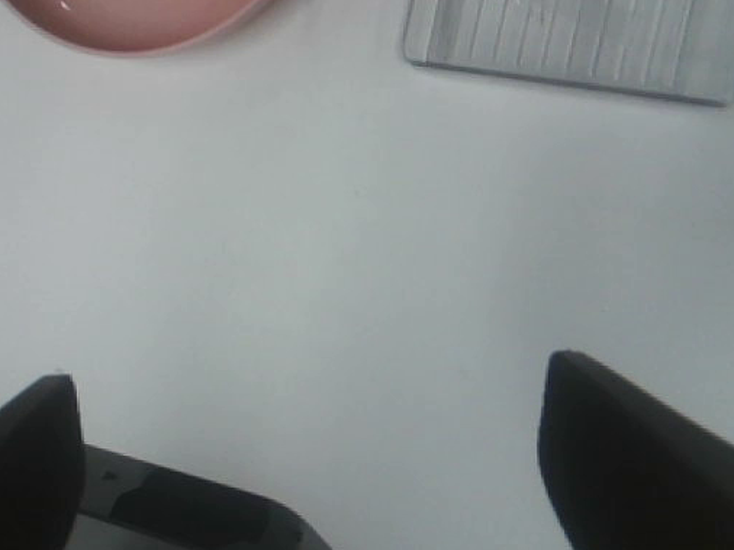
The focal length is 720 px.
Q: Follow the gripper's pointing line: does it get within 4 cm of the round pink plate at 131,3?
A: no
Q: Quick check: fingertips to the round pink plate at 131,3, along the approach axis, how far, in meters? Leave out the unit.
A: 0.300
